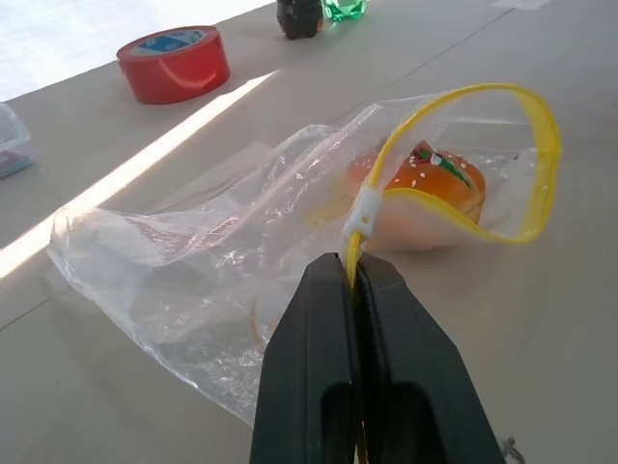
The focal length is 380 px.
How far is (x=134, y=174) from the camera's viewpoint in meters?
0.30

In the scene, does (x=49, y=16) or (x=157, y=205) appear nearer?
(x=157, y=205)

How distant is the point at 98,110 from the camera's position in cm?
41.7

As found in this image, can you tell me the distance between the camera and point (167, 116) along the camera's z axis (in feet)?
1.25

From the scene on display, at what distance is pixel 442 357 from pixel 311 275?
0.097ft

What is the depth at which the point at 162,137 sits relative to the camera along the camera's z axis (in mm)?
344

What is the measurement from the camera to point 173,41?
1.417 feet

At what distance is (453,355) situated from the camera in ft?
0.21

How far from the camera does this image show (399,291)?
0.07m

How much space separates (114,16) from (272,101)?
0.54 m

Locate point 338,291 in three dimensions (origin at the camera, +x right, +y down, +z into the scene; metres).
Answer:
(0.006, 0.011, 0.075)

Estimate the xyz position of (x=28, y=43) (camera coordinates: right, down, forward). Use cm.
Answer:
(-47.5, -32.4, 63.8)

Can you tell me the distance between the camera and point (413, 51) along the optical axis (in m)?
0.41

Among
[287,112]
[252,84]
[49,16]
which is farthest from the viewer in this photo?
[49,16]

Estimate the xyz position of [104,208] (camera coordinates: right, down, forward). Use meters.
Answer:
(-0.147, -0.019, 0.272)

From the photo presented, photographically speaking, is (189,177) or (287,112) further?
(287,112)

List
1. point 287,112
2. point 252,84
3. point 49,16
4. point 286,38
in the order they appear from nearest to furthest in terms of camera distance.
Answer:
point 287,112
point 252,84
point 286,38
point 49,16

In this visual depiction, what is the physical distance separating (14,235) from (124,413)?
0.19 metres

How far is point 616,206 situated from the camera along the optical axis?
194mm

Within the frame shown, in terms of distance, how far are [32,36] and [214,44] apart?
0.45m

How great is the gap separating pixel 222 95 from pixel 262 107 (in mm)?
66

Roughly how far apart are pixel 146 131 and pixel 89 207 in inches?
4.48

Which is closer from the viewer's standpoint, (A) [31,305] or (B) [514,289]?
(B) [514,289]
